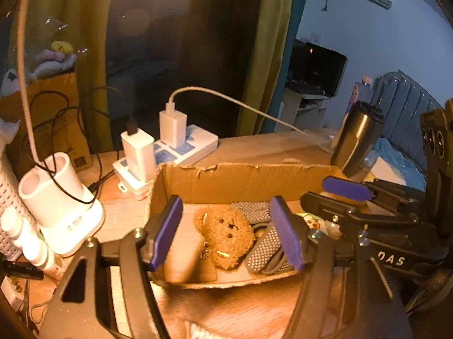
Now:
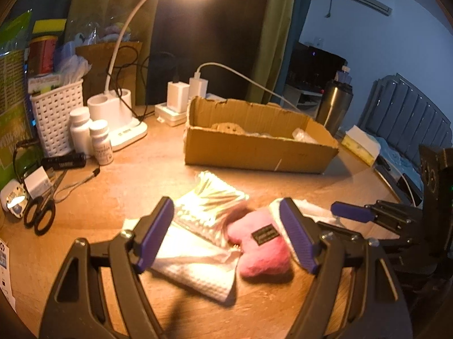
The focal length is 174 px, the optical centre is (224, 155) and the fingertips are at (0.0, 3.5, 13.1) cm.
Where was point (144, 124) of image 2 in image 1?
[98, 204]
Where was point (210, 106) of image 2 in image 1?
[189, 176]
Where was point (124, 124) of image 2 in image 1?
[73, 207]
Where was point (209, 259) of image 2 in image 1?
out of view
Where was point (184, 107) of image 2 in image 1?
[150, 173]
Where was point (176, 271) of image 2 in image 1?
out of view
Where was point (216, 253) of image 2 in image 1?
out of view
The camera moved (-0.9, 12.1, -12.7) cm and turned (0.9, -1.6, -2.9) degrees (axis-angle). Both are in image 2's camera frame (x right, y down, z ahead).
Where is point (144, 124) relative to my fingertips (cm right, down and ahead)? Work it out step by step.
In image 1: (98, 204)
Lens distortion: too large to triangulate
Depth ≈ 31.1 cm
Right of the camera ≈ -15.7 cm
Down from the camera ≈ -6.1 cm
Offset = (right, down, depth) − fingertips = (-15.7, -6.1, 31.1) − (0.0, 3.5, 13.1) = (-15.7, -9.6, 18.0) cm
Between the fingers? no
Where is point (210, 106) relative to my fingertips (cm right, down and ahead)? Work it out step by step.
In image 1: (189, 176)
Lens distortion: small
Without the rotation = (189, 176) rotated by (-0.9, 1.6, 2.9) degrees = (193, 177)
Shift in y = 177 − 106 = 71 px
Pixels from centre = 177 − 155 = 22 px
Depth = (focal length × move down − pixels from centre × move ahead) ÷ shift = (174 × 12.1 − 22 × (-12.7)) ÷ 71 = (2105.4 − (-279.4)) ÷ 71 = 2384.8 ÷ 71 = 33.6 cm
Right of the camera ≈ -2.9 cm
Down from the camera ≈ -9.8 cm
Offset = (right, down, depth) − fingertips = (-2.9, -9.8, 33.6) − (0.0, 3.5, 13.1) = (-2.9, -13.3, 20.5) cm
Between the fingers? no
